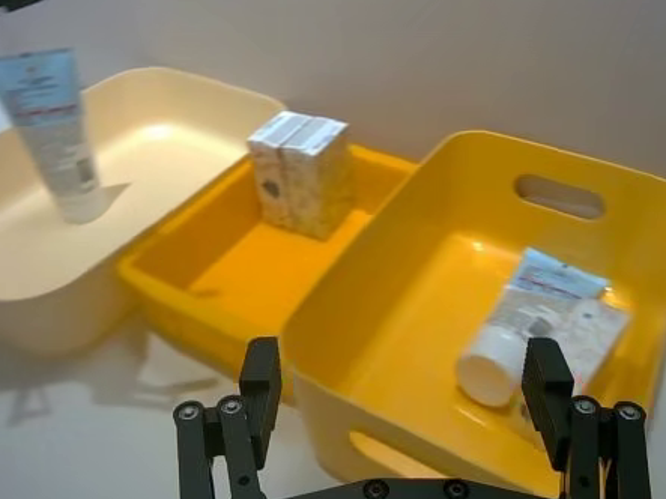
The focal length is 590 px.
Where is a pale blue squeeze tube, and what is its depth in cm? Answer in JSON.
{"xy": [32, 84], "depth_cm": 52.2}
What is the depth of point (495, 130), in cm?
51.6
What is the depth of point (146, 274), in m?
0.477
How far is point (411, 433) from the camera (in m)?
0.299
